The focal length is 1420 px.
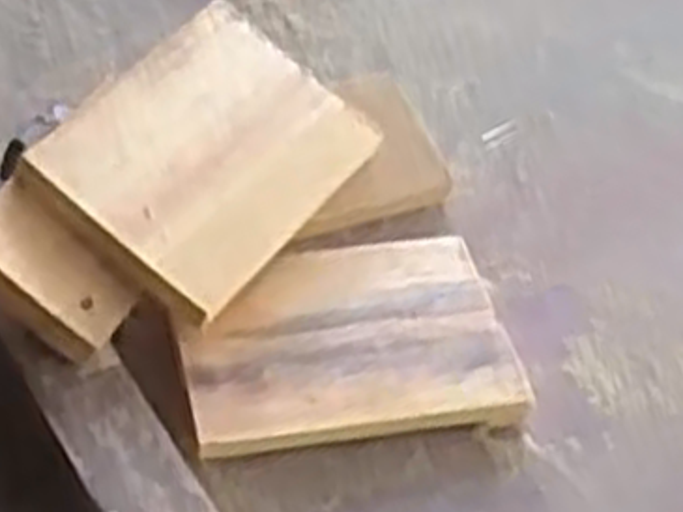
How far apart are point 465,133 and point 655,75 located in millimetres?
170

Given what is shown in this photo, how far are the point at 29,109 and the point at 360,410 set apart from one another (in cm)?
35.9

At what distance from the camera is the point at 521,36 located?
3.637 ft

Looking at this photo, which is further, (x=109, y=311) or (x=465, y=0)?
(x=465, y=0)

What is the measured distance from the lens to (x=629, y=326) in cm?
90.7

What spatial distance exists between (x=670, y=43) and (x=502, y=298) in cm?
33.6

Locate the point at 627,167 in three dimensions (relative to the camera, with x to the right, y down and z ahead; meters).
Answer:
(0.208, -0.065, 1.031)

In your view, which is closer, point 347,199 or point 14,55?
point 347,199

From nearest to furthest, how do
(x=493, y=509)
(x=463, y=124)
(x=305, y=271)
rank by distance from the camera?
(x=493, y=509) → (x=305, y=271) → (x=463, y=124)

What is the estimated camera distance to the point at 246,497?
30.61 inches

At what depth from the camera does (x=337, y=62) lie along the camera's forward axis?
3.556ft

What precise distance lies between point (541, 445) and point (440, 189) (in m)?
0.21

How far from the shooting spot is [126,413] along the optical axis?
0.80 metres

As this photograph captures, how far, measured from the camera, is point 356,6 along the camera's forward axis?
112.1cm

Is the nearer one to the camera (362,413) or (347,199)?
(362,413)

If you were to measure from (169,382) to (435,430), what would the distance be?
0.17 meters

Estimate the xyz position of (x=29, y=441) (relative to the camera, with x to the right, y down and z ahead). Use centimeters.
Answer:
(-18.7, 11.1, 85.0)

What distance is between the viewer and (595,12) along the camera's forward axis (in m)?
1.14

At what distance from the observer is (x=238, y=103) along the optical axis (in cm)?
88.9

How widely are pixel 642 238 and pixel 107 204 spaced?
14.64 inches

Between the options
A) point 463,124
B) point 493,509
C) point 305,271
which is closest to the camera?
point 493,509

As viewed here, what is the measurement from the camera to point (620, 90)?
3.536 ft

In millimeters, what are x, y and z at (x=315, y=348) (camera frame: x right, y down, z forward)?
(-15, 54, 830)
